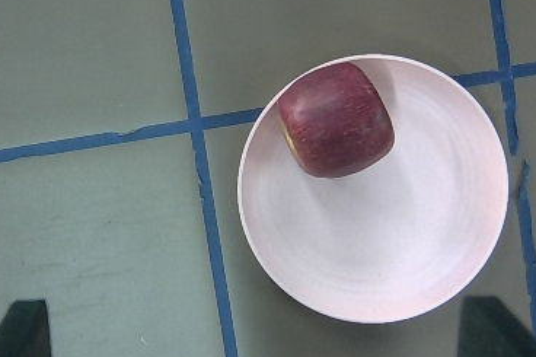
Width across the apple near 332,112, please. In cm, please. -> 6.7 centimetres.
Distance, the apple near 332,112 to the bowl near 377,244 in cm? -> 13.2 centimetres.
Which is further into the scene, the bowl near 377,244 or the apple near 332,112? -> The bowl.
